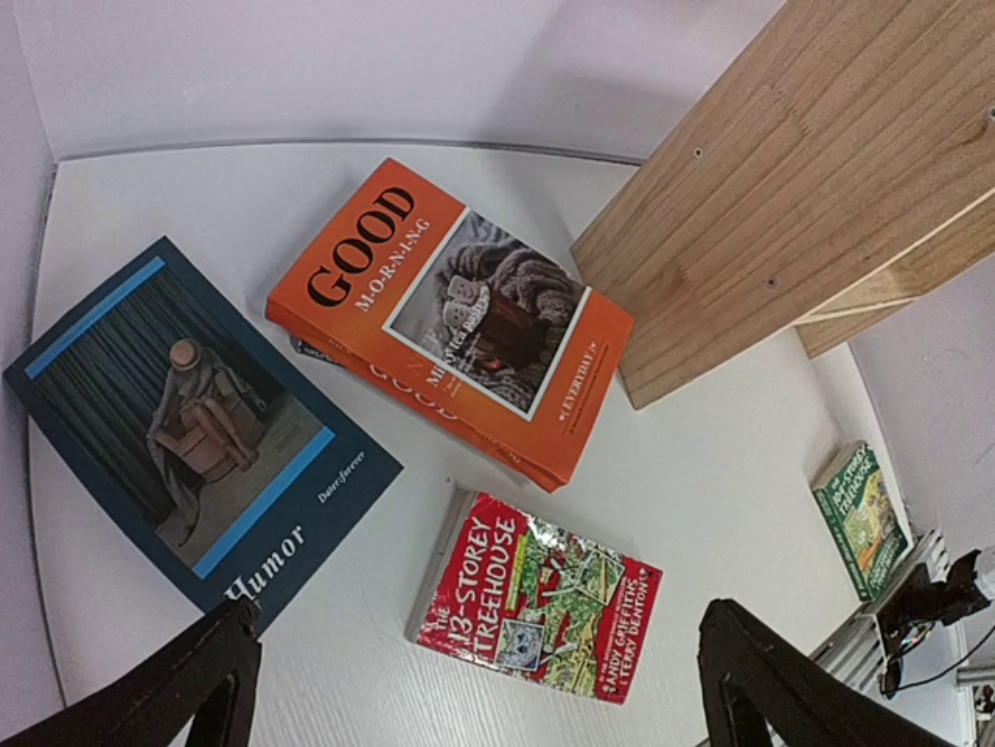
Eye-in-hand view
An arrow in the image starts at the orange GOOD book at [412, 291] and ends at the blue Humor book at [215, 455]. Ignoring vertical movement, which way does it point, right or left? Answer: Left.
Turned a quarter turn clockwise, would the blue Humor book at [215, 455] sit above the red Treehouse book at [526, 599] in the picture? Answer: Yes.
